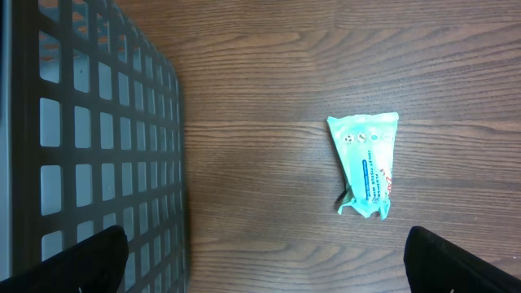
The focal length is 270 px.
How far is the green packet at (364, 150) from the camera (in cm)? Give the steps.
True size ≈ 12.5 cm
Endpoints: (362, 115), (369, 215)
Apparent size = √((369 − 362)² + (215 − 115)²) = 100 px
Distance from the camera = focal length × true size / apparent size = 270 × 12.5 / 100 = 33.8 cm
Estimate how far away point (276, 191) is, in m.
0.36
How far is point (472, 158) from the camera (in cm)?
32.2
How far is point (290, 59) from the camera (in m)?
0.36
